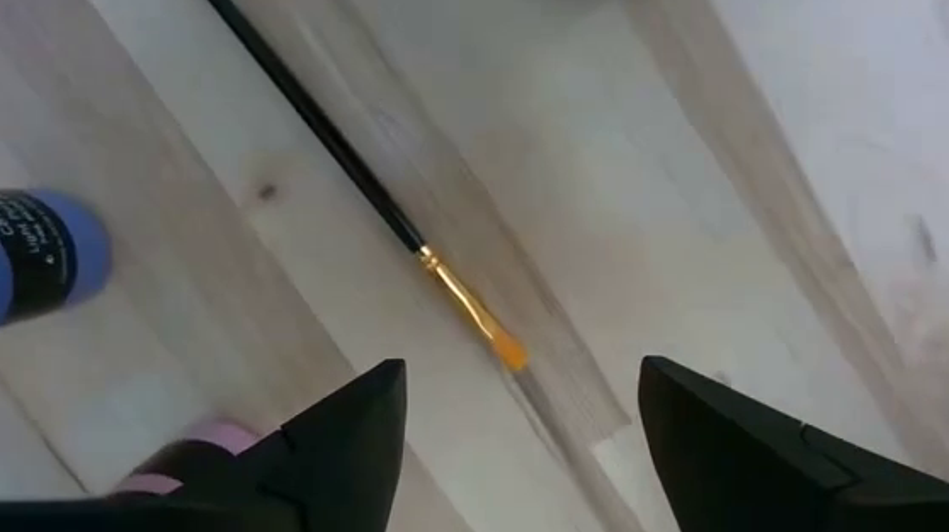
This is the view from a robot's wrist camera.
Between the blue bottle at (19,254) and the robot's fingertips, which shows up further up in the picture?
the blue bottle at (19,254)
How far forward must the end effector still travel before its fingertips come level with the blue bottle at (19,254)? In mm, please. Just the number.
24
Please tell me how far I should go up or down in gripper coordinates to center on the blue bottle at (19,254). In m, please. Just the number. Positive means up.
0.020
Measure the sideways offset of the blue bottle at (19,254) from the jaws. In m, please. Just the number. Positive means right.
-0.117
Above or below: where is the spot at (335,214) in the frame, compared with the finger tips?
above
